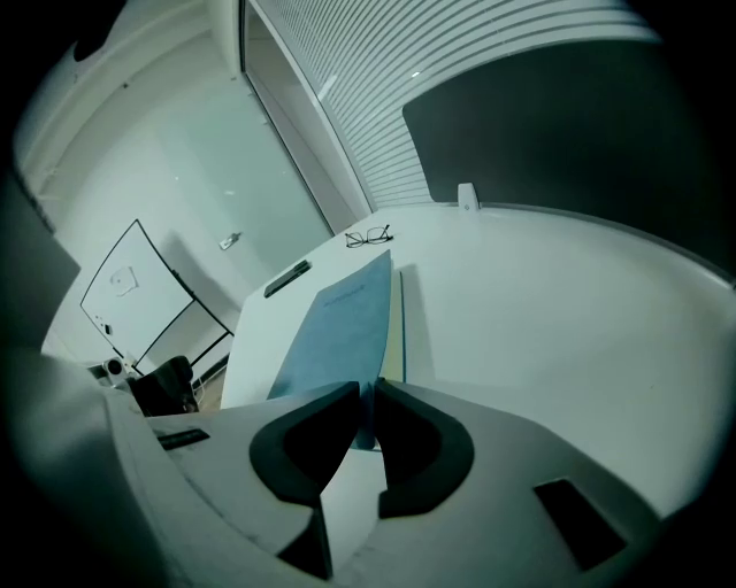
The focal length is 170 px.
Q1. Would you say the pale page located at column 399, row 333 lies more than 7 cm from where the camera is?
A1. Yep

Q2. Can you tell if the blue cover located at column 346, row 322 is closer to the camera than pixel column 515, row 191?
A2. Yep

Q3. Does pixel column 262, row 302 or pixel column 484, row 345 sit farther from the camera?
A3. Pixel column 262, row 302

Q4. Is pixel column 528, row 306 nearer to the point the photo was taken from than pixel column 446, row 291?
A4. Yep

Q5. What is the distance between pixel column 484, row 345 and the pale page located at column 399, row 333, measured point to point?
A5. 7.6 cm

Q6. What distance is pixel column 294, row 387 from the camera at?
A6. 15.0 cm

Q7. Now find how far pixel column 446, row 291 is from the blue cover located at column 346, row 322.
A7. 11.2 cm

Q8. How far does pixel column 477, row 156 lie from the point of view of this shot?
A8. 22.3 cm

